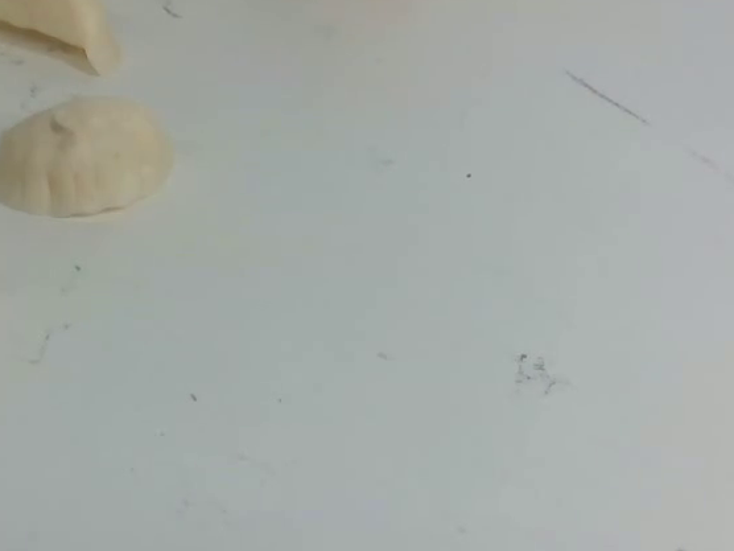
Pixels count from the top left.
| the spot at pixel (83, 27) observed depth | 413 millimeters. |
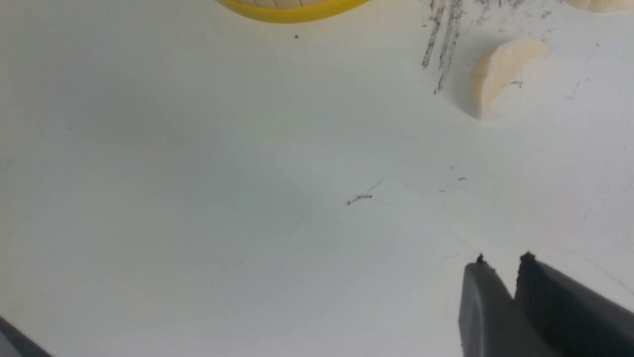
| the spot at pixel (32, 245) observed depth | 349 millimeters. |
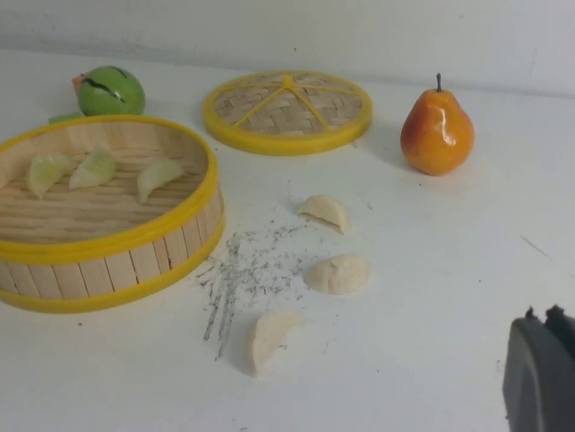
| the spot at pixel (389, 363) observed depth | 394 millimeters. |
